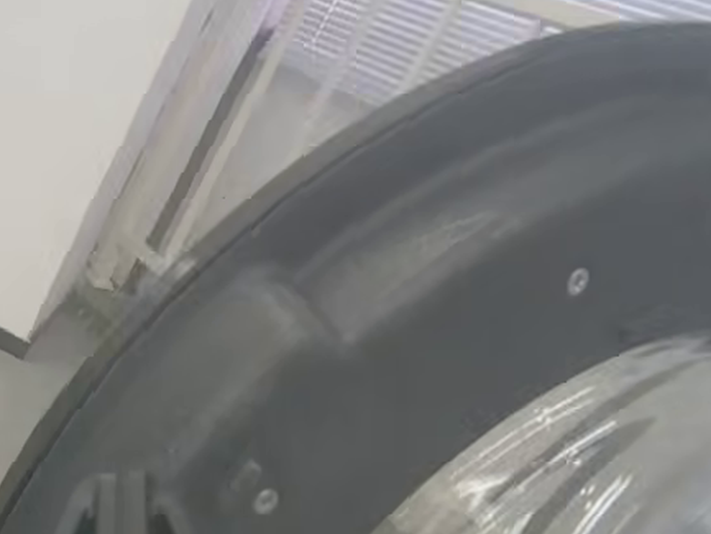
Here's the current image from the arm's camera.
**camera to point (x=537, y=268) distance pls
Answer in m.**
0.207 m.

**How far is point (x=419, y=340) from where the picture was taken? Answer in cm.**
19.1 cm.

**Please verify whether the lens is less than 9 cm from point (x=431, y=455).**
No.

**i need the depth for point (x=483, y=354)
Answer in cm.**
20.4 cm.

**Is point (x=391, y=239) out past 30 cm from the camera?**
No.

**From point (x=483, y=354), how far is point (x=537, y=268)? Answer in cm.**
2.4 cm.

